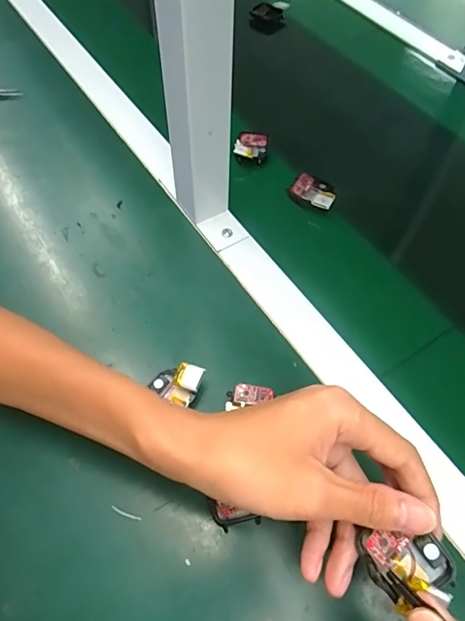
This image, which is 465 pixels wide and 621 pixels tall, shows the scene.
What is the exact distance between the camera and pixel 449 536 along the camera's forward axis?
0.304 metres

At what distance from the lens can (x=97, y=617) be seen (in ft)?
0.904

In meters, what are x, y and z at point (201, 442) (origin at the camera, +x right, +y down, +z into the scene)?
(-0.016, 0.068, 0.225)

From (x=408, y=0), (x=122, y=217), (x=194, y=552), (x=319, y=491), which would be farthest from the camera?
(x=408, y=0)

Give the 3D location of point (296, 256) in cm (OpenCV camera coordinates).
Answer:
(7.8, -6.6, 53.6)

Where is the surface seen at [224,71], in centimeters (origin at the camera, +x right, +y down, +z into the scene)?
(-0.6, -17.9, 32.8)

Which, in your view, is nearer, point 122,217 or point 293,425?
point 293,425

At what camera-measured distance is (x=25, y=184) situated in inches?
18.24

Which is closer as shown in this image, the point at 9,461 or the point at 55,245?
the point at 9,461

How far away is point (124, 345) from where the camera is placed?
0.373 m

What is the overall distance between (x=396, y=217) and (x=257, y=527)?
0.602m

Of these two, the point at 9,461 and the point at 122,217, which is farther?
the point at 122,217

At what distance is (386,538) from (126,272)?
30.0 cm

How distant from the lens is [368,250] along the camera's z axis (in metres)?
0.478

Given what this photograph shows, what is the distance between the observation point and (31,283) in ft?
1.321

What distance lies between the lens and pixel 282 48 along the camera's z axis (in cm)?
67.7

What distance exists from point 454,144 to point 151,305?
524 millimetres

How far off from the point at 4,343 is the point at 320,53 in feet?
2.096

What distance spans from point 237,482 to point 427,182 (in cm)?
64.0

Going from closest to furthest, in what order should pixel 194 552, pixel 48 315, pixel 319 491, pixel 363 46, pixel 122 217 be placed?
pixel 319 491, pixel 194 552, pixel 48 315, pixel 122 217, pixel 363 46

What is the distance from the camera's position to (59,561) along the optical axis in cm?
29.1

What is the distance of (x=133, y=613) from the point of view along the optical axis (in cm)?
27.7

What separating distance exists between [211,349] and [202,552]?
5.99 inches
